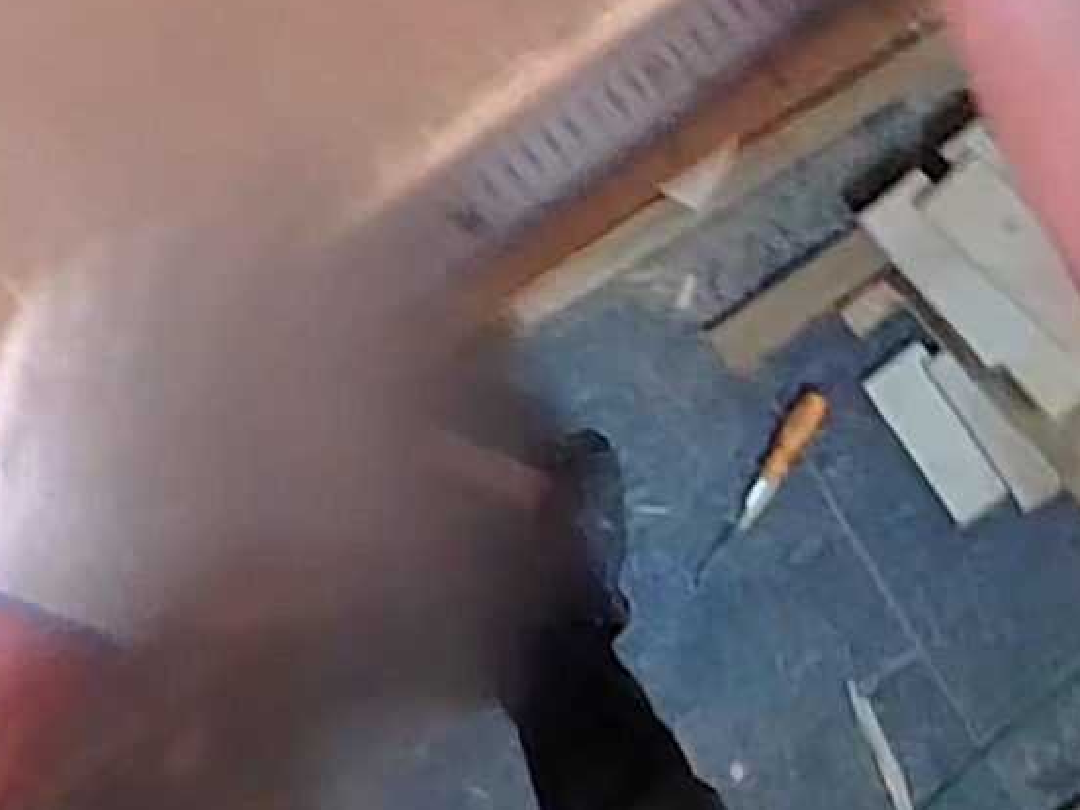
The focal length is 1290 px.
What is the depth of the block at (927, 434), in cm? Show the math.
Edges: (888, 360), (982, 519)
Real span parallel to the image plane: about 19.9 cm
Span in the image = sqrt((982 - 888)^2 + (519 - 360)^2) = 185 px
Depth = focal length * real span / span in the image = 1290 * 19.9 / 185 = 138.8 cm
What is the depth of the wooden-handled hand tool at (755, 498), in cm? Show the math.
Edges: (824, 389), (692, 586)
Real span parallel to the image plane: about 26.0 cm
Span in the image = sqrt((824 - 692)^2 + (586 - 389)^2) = 237 px
Depth = focal length * real span / span in the image = 1290 * 26.0 / 237 = 141.5 cm
